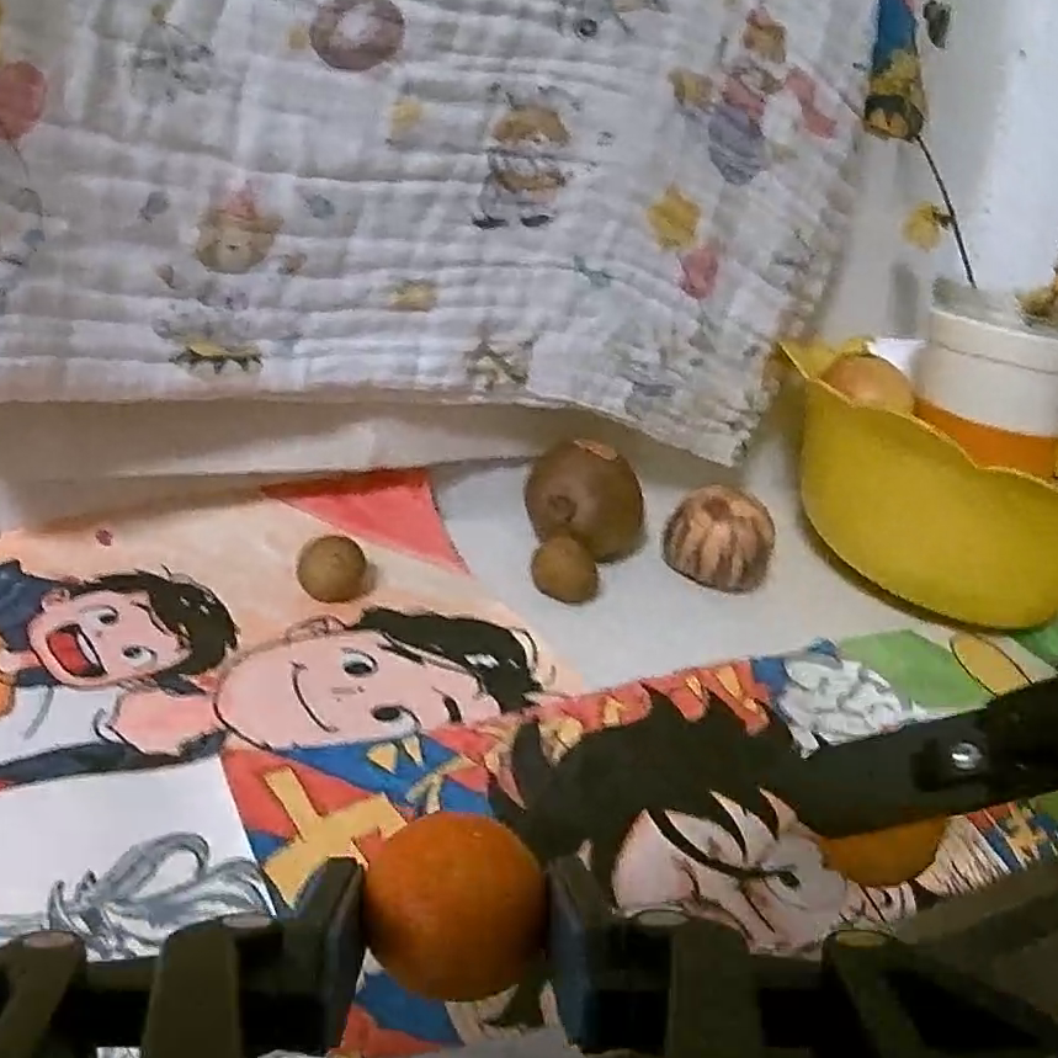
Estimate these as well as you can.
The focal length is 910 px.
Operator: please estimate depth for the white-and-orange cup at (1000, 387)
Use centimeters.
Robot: 35.9
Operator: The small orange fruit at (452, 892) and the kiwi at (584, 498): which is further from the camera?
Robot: kiwi
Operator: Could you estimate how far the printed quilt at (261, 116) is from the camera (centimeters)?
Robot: 28.3
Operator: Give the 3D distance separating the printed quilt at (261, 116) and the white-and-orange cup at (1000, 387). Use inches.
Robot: 13.4
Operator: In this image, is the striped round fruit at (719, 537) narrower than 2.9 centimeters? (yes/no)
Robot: no
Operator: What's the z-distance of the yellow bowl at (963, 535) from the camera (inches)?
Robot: 14.5
